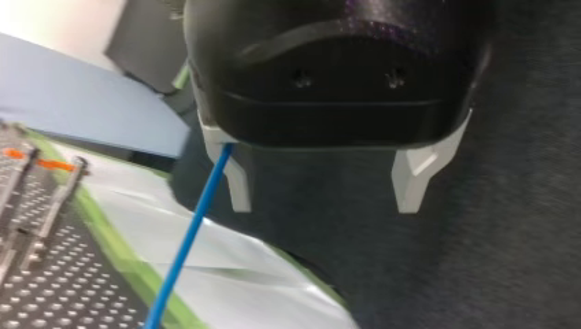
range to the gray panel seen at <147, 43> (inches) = 55
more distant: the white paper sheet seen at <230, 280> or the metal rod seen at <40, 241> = white paper sheet
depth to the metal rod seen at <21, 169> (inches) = 8
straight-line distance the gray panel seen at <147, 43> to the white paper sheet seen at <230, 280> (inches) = 42
